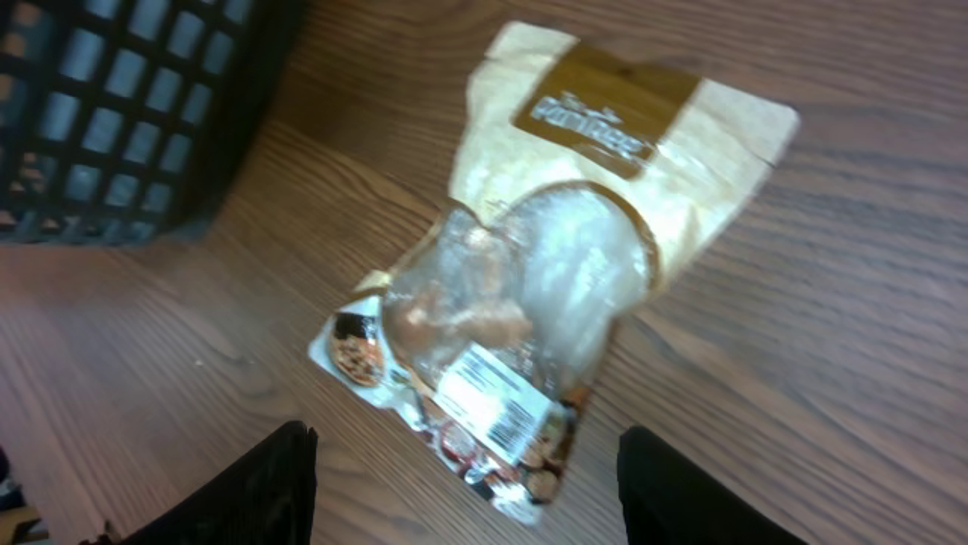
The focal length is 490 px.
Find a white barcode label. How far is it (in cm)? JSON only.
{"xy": [486, 395], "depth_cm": 23.2}
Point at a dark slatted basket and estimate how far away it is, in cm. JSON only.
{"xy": [139, 77], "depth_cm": 29.0}
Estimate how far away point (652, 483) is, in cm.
7.8
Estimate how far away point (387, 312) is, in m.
0.261
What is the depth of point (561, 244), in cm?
22.7
